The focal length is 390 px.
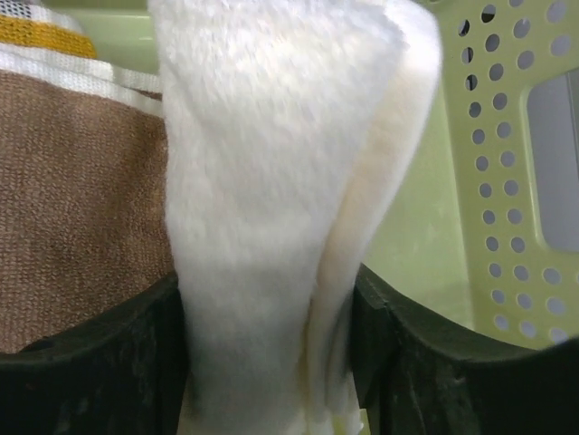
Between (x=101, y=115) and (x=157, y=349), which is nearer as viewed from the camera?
(x=157, y=349)

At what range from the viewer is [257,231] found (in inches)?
4.00

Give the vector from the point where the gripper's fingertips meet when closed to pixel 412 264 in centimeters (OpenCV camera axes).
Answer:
(7.6, 0.7, 7.2)

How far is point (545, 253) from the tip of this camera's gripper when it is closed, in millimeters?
137

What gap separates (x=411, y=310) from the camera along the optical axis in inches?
3.75

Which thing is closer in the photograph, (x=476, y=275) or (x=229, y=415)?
(x=229, y=415)

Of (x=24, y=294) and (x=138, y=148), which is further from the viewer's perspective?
(x=138, y=148)

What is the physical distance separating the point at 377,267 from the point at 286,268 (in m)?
0.121

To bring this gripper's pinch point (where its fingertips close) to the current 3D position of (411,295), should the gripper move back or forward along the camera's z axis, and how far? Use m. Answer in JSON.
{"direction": "forward", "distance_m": 0.072}

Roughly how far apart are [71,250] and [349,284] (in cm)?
8.4

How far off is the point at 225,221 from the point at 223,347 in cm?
3.9

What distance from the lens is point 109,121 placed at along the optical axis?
0.129 metres

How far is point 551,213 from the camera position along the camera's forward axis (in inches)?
7.29

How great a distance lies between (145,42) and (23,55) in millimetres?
65

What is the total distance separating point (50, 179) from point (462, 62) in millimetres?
207

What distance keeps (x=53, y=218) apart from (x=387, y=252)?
161 mm

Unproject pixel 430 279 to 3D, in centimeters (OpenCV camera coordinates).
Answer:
(8.1, 3.6, 22.5)

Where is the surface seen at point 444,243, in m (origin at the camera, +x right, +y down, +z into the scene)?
(0.090, 0.015, 0.228)

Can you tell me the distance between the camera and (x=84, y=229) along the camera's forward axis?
121mm

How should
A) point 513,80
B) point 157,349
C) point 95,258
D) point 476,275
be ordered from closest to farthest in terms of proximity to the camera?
1. point 157,349
2. point 95,258
3. point 513,80
4. point 476,275

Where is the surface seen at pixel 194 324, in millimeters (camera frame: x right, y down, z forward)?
(-28, 31, 115)

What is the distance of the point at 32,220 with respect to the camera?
11.1 centimetres

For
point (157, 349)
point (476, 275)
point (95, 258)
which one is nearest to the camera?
point (157, 349)

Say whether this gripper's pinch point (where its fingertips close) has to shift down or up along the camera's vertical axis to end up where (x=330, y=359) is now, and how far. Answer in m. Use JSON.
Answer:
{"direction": "down", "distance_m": 0.026}

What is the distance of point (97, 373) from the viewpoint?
67 millimetres

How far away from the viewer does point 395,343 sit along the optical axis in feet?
0.274

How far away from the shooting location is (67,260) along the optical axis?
0.117 m
